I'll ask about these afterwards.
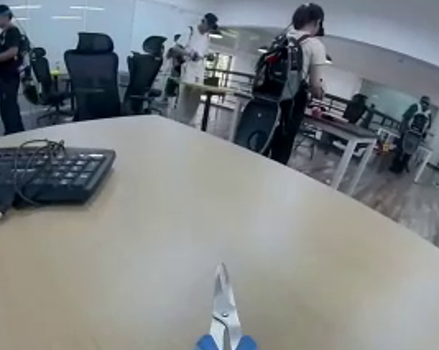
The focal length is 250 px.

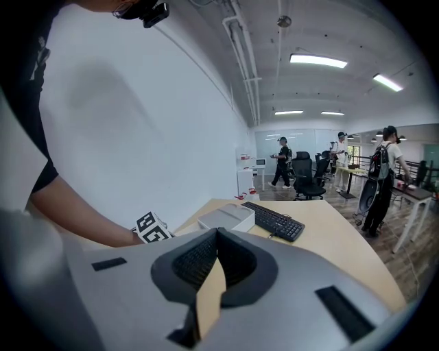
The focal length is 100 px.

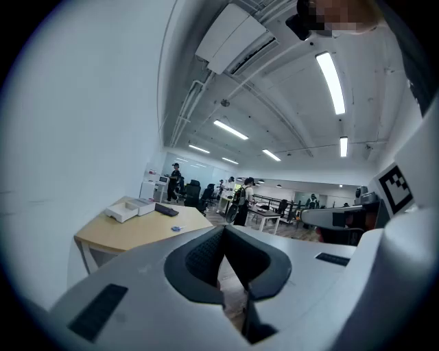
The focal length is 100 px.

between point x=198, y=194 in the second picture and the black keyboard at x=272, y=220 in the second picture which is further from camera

point x=198, y=194 in the second picture

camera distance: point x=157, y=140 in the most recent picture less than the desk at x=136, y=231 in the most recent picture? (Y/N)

N

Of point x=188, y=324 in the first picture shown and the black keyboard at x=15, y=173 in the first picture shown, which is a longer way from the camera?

black keyboard at x=15, y=173 in the first picture shown

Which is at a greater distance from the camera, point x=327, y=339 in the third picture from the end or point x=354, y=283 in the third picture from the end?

point x=354, y=283 in the third picture from the end

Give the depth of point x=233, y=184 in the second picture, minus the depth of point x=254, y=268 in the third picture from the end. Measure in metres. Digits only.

1.526

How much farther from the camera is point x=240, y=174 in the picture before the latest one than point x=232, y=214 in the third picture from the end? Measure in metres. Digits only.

1.626

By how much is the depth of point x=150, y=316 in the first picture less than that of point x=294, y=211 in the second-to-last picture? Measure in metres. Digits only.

0.423

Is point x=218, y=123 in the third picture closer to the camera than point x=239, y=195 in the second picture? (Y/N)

N

